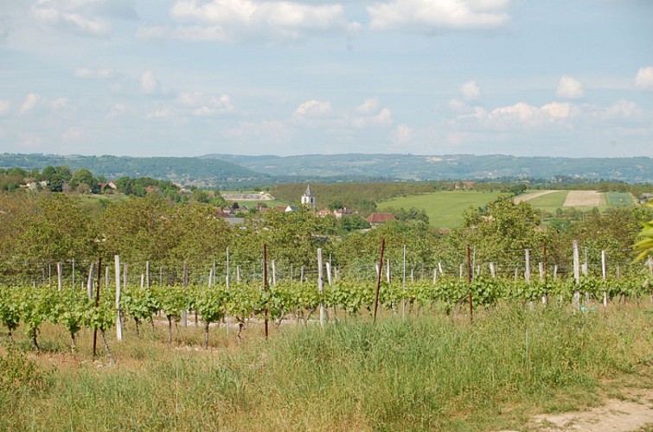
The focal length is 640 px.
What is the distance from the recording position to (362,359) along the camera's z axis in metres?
7.71

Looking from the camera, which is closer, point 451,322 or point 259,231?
point 451,322

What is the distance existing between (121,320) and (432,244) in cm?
2684

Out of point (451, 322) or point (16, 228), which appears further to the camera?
point (16, 228)

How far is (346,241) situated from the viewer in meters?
43.0

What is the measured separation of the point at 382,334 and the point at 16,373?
15.8ft

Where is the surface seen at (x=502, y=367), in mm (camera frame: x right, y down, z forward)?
(2141, 1851, 7805)

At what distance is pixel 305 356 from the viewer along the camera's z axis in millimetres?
8172

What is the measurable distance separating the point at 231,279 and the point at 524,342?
22.9m

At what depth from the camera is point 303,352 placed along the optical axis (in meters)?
8.23

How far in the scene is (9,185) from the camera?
78.5 meters

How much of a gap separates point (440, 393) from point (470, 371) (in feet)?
1.90

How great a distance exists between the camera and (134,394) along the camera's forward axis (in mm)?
7238

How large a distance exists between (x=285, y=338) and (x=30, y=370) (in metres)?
3.42

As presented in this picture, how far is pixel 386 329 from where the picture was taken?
8.49m

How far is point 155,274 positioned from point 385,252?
11925mm

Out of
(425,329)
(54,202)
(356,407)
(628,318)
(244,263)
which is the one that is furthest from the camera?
(54,202)

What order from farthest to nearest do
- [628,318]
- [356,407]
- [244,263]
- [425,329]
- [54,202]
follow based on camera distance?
[54,202] > [244,263] > [628,318] > [425,329] > [356,407]

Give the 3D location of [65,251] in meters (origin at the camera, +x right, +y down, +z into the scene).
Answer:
(-13.24, 1.82, 32.44)

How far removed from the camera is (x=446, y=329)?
8.77 metres

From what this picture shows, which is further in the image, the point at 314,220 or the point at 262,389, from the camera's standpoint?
the point at 314,220

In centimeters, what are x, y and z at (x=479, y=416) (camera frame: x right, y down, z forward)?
(164, 215, 687)

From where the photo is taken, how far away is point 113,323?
41.4 ft
